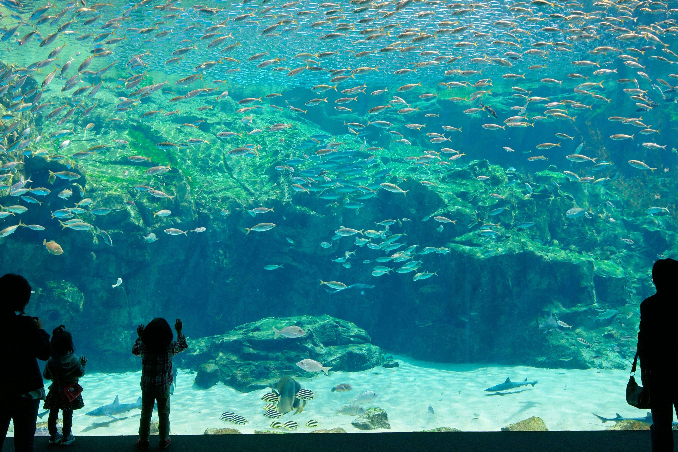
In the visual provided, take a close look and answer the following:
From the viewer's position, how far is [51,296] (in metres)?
13.2

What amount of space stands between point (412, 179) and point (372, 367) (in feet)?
23.4

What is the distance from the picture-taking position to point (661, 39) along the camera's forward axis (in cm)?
2433

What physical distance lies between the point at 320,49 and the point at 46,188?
13740 millimetres

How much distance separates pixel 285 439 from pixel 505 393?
10.6 m

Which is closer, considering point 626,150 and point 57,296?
point 57,296

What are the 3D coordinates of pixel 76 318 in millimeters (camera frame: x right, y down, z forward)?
(-8563, 3014, 14182)

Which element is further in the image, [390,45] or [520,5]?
[390,45]

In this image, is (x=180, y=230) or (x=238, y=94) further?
(x=238, y=94)

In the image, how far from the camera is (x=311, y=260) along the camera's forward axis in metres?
17.4

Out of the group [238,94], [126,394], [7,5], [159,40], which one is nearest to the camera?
[126,394]

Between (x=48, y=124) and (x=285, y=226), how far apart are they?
9817mm

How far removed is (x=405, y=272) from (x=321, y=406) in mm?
6682

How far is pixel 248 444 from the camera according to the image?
11.3ft

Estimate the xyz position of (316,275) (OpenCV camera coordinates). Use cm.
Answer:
(-91, 197, 1761)

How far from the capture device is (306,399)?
9587 millimetres

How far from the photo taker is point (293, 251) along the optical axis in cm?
1694

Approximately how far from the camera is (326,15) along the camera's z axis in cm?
1107

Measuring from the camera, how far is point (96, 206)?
13.9 metres

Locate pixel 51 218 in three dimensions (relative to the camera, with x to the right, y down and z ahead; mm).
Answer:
(-8966, -227, 13680)

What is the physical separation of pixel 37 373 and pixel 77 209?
8.66 m

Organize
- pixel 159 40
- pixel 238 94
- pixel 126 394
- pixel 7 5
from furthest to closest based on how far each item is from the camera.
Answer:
1. pixel 238 94
2. pixel 159 40
3. pixel 7 5
4. pixel 126 394

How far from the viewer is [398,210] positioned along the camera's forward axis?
17398 millimetres
